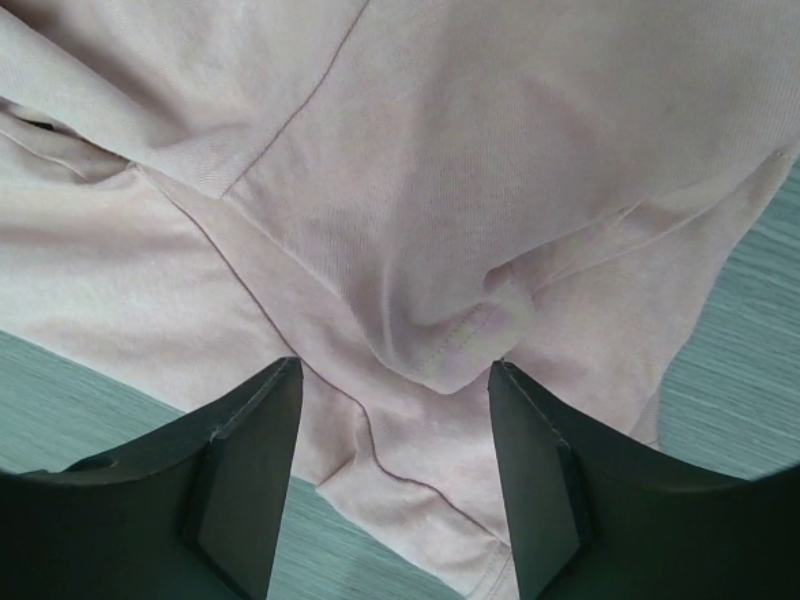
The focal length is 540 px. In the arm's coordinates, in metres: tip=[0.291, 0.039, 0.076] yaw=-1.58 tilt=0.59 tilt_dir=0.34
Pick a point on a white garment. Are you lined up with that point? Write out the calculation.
White garment: at (402, 184)
Spot straight below the gripper: (422, 320)
Error right in the picture ≈ -0.007 m
Error up in the picture ≈ 0.047 m
Picture right, in the arm's axes = (cos(yaw), sin(yaw)) = (cos(-1.58), sin(-1.58)) = (-0.009, -1.000)
Picture up, in the arm's axes = (-sin(yaw), cos(yaw)) = (1.000, -0.009)
Move = error right * picture right + error up * picture up = -0.007 * (-0.009, -1.000) + 0.047 * (1.000, -0.009) = (0.047, 0.007) m
Goal = tip + move = (0.291, 0.039) + (0.047, 0.007) = (0.338, 0.046) m
Distance to move = sqrt(0.047^2 + 0.007^2) = 0.048 m
Lined up (within 0.02 m)? 0.048 >= 0.02, so no
